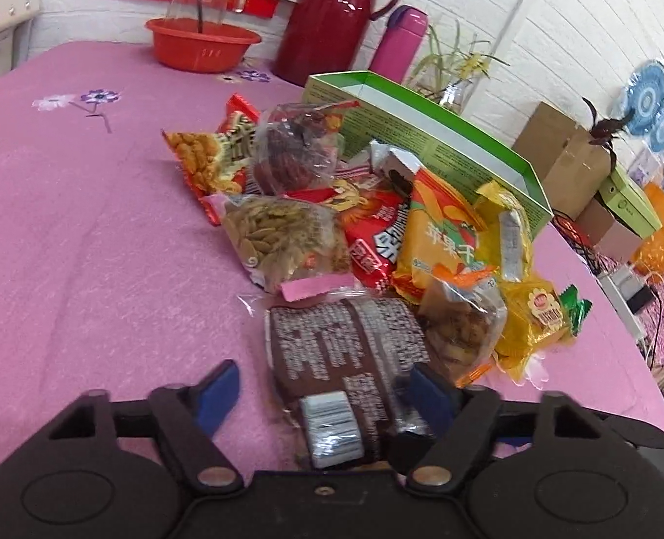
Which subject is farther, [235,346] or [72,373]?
[235,346]

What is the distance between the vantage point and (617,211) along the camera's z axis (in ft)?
2.664

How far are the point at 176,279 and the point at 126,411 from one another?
0.113m

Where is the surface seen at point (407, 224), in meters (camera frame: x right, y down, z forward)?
(0.048, -0.029, 0.228)

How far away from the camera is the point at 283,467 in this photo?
0.135 meters

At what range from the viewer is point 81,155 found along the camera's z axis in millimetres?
227

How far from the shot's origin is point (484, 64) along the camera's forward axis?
2.037 ft

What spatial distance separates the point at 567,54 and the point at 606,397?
0.863 m

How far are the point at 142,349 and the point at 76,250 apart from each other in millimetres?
78

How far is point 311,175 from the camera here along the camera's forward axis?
212 millimetres

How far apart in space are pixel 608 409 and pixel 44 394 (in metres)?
0.403

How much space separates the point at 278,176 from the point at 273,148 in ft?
0.060

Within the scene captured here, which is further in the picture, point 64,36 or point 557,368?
point 64,36

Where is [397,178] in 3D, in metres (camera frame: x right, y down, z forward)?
(0.049, -0.068, 0.263)

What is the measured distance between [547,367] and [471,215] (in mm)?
139

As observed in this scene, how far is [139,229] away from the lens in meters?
0.198

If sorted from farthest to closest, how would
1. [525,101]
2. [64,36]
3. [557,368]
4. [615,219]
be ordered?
[615,219]
[525,101]
[64,36]
[557,368]

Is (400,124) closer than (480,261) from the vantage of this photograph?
No

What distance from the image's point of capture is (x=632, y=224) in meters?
0.829

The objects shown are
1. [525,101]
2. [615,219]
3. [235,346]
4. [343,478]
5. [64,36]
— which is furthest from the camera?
[615,219]

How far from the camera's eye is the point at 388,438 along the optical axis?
0.445ft

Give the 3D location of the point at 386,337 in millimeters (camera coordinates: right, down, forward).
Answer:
(26, 32, 169)

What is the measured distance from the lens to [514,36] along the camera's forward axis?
2.061 ft
